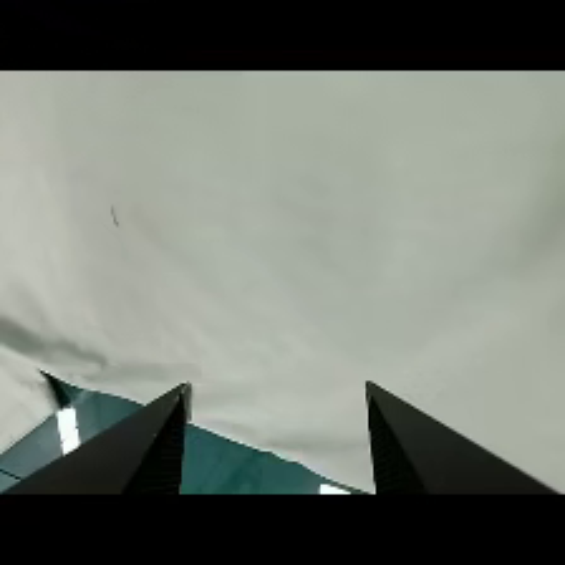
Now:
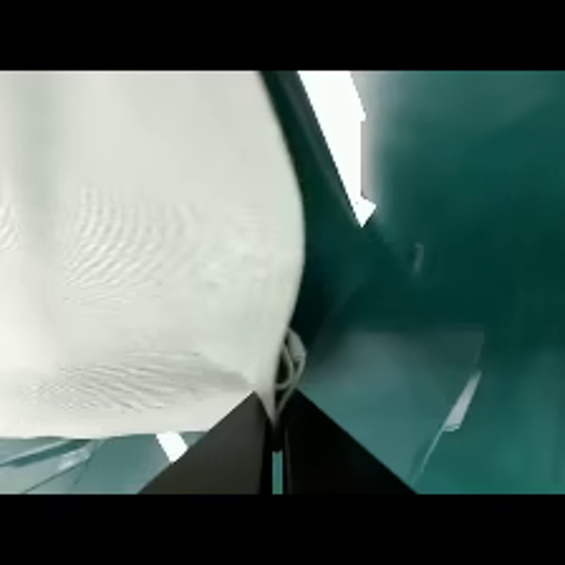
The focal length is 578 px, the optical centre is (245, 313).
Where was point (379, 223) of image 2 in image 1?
out of view
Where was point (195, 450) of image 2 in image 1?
on the gripper
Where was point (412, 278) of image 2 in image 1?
out of view
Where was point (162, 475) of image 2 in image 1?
on the gripper
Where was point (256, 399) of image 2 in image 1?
on the gripper
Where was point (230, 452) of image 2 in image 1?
on the gripper
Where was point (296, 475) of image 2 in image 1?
on the gripper
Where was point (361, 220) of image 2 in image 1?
out of view
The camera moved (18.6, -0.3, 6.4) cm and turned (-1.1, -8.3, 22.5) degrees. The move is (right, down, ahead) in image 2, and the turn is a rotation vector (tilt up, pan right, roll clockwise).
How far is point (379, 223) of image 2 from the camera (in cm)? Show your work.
In image 1: out of view, so can't triangulate
Depth ~ 16.6 cm
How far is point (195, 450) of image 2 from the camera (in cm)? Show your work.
In image 1: it moves with the camera, so can't triangulate
Depth ~ 12.2 cm
